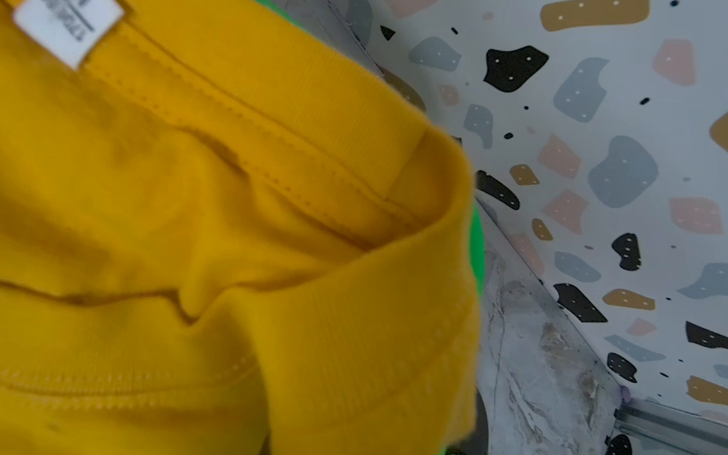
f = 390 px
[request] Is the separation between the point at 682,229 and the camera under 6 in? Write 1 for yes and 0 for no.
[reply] 0
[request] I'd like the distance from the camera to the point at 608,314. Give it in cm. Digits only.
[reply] 40.3
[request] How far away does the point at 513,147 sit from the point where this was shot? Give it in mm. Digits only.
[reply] 312
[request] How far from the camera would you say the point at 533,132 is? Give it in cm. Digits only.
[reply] 29.1
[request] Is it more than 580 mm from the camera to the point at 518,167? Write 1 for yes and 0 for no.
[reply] 0
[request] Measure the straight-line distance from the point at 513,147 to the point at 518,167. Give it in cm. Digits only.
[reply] 1.9
